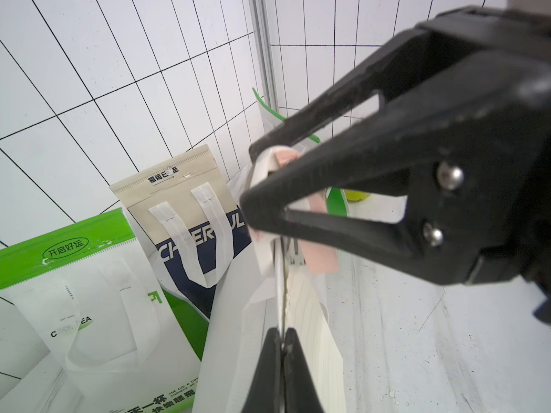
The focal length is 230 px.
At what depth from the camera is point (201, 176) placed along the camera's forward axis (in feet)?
0.963

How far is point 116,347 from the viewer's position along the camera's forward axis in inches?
9.65

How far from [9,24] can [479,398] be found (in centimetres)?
74.0

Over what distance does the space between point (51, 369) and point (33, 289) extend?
280 millimetres

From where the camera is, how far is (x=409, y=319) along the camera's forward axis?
0.367 m

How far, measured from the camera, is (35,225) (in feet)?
1.191

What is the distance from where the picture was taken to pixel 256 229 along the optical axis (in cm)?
10.1

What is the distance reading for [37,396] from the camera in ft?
1.159

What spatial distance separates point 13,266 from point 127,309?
0.321 feet

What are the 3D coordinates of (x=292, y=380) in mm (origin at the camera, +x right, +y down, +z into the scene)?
(5, 48, 68)

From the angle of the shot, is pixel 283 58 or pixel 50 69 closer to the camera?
pixel 50 69

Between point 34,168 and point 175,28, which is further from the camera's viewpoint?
point 175,28

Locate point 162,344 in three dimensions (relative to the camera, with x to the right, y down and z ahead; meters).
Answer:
(-0.125, 0.144, 0.258)

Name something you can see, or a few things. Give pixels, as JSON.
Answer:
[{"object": "cream receipt", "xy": [314, 339]}, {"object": "plain white bag", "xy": [239, 321]}]

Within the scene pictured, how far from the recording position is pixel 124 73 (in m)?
0.413

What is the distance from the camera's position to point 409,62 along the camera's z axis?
86mm

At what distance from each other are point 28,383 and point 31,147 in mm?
343

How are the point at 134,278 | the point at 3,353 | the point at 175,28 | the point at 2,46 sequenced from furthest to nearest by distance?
the point at 175,28 > the point at 3,353 > the point at 2,46 > the point at 134,278
